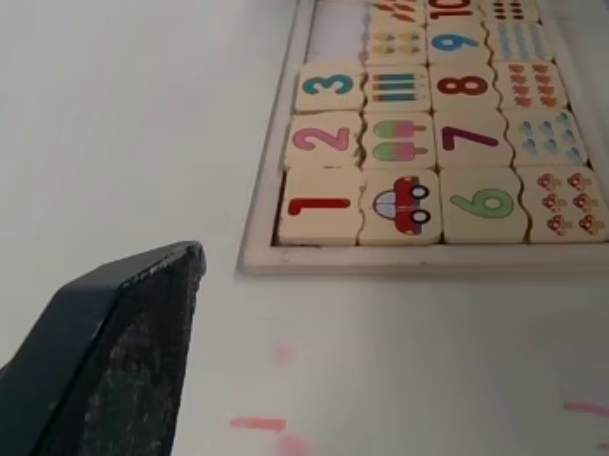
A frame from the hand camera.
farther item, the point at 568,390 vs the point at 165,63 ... the point at 165,63
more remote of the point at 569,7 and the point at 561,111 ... the point at 569,7
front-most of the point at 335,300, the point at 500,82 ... the point at 335,300
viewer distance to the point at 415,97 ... 0.29 metres
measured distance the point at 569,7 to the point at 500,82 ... 0.09 metres
